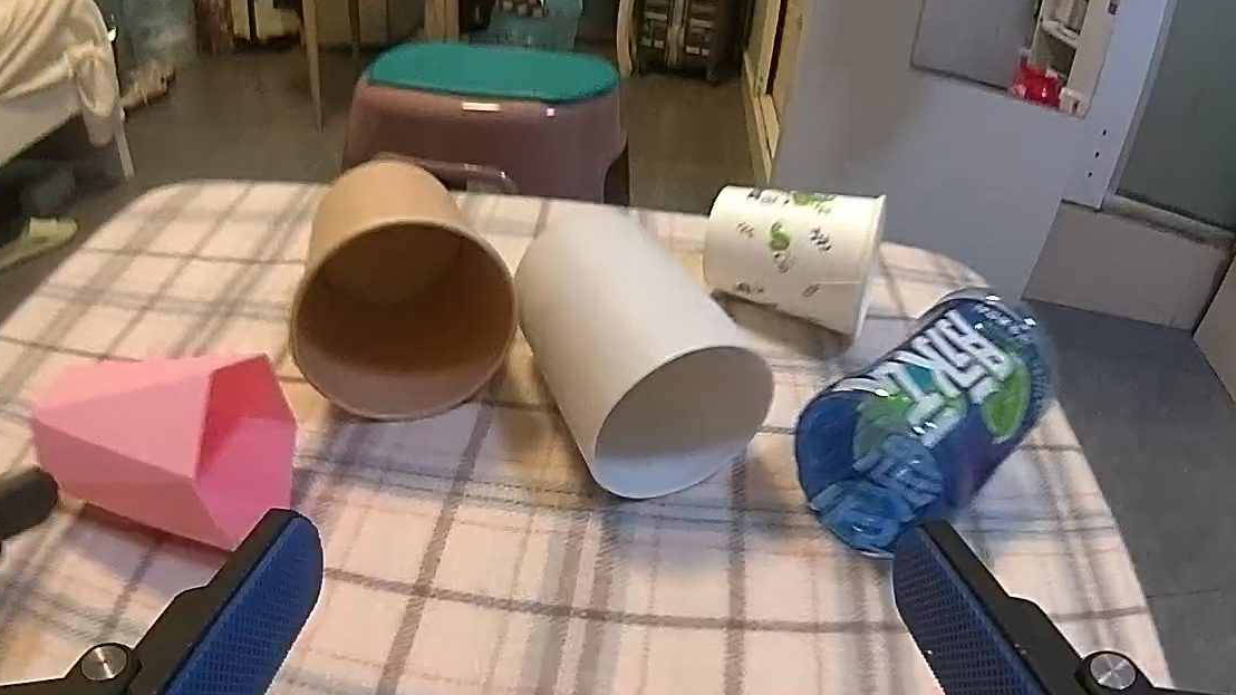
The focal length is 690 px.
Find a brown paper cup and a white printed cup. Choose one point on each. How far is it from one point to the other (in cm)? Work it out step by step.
Brown paper cup: at (399, 306), depth ≈ 32.5 cm
White printed cup: at (795, 251), depth ≈ 30.5 cm
Gap in the image plane ≈ 18.9 cm
Depth gap = 32.5 - 30.5 = 2.0 cm
Total distance = √(gap in the image plane² + depth gap²) = √(18.9² + 2.0²) = 19.0 cm
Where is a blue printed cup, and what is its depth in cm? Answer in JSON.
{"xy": [928, 424], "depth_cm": 19.4}
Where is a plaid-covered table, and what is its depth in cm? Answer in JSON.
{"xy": [566, 686], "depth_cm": 18.5}
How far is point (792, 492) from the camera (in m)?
0.25
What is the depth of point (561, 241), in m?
0.27
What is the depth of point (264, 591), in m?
0.09
